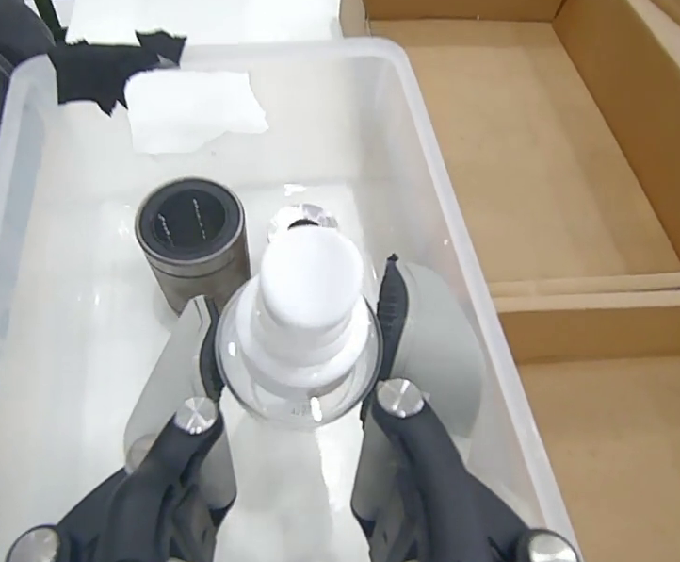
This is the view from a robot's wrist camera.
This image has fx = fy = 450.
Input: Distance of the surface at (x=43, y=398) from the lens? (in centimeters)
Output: about 22.9 cm
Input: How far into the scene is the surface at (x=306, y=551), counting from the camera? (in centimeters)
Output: about 21.1 cm
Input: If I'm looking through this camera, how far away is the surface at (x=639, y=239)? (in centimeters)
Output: about 32.3 cm
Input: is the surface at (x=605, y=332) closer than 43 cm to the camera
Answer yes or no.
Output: yes
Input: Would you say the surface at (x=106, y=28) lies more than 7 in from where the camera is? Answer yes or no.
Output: yes
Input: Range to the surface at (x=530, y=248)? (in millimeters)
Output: about 310 mm
